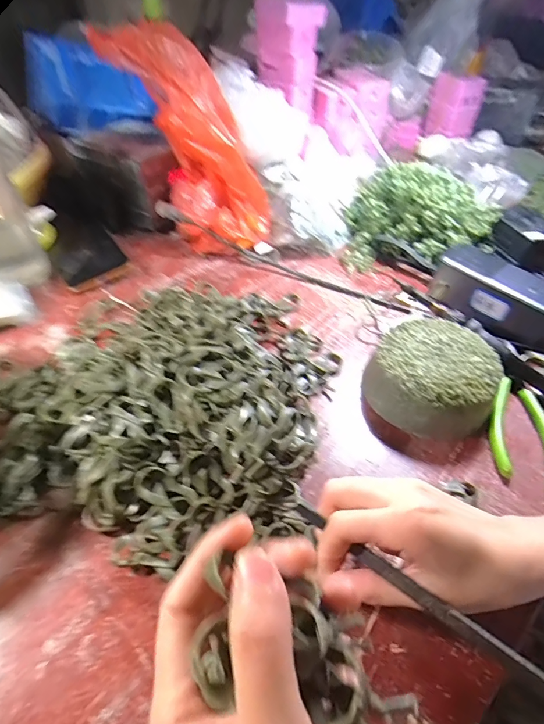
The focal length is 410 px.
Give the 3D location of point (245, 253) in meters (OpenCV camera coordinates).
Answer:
(-0.031, -0.129, 0.493)

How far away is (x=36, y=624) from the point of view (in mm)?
235

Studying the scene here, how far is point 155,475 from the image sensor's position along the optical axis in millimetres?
276

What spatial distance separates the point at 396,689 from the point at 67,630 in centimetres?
19.0

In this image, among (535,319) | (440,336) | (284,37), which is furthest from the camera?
(284,37)

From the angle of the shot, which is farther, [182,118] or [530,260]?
[530,260]

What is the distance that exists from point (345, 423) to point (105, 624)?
21.8 cm

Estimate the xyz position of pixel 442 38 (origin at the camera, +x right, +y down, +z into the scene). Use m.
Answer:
(0.270, -0.511, 0.662)

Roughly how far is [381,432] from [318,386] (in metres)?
0.07

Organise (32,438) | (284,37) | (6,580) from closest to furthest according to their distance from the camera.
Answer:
(6,580)
(32,438)
(284,37)

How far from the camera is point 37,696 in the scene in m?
0.21

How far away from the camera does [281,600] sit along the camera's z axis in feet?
0.42

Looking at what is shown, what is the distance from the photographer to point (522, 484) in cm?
30.6

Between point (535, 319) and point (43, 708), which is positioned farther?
point (535, 319)

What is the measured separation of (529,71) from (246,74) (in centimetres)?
58.8

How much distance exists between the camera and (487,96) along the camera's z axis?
2.367 ft

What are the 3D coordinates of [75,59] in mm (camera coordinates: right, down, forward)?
(-250, -386, 543)

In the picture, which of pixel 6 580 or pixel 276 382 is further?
pixel 276 382

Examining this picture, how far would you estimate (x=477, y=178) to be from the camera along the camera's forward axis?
0.59 meters

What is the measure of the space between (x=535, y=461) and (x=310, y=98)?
21.77 inches

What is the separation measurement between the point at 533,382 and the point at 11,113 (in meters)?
0.63

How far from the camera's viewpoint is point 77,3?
1022 mm

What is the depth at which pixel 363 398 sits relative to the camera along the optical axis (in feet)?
1.17
